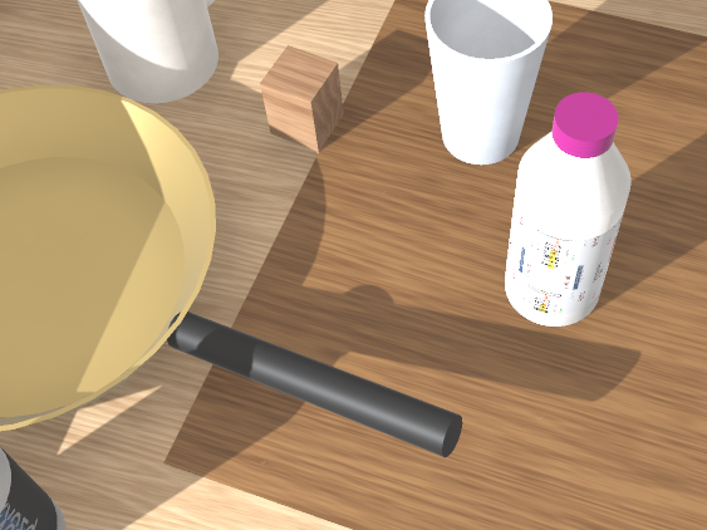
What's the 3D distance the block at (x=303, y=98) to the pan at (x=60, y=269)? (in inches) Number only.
7.2
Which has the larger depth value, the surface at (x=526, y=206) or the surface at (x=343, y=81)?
surface at (x=343, y=81)
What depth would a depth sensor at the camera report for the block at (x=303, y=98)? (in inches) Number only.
24.6
